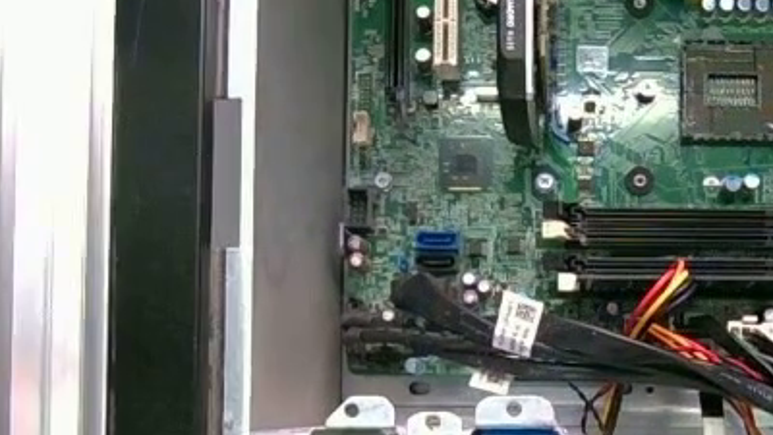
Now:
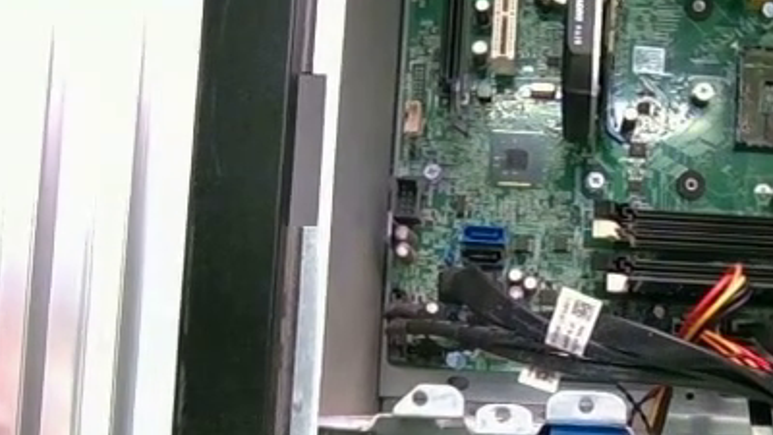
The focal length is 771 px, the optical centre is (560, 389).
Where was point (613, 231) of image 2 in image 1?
[562, 230]
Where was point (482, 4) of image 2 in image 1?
[423, 12]
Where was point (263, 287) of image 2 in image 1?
[187, 310]
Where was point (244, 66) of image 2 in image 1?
[158, 95]
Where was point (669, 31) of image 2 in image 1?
[611, 29]
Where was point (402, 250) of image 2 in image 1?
[356, 260]
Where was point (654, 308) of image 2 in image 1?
[607, 305]
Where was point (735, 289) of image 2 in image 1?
[678, 283]
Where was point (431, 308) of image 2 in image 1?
[388, 315]
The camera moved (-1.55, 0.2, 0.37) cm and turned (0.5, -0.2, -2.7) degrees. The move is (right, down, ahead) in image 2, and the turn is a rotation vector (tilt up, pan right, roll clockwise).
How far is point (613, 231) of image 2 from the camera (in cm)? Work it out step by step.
In image 1: (562, 230)
Lens distortion: small
Without the rotation = (562, 230) rotated by (-0.5, 0.2, 2.7) degrees = (572, 237)
Shift in x = 572 - 613 = -41 px
Pixels from centre = 572 - 560 = 12 px
Depth = (focal length * move right - pixels from centre * move ahead) / shift = (771 * (-1.55) - 12 * 0.37) / (-41) = (-1195.05 - 4.44) / (-41) = -1199.49 / (-41) = 29.3 cm
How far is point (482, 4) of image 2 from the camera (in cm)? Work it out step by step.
In image 1: (423, 12)
Lens distortion: small
Without the rotation = (423, 12) rotated by (-0.5, 0.2, 2.7) degrees = (444, 15)
Shift in x = 444 - 482 = -38 px
Pixels from centre = 444 - 560 = -116 px
Depth = (focal length * move right - pixels from centre * move ahead) / shift = (771 * (-1.55) - (-116) * 0.37) / (-38) = (-1195.05 - (-42.92)) / (-38) = -1152.13 / (-38) = 30.3 cm
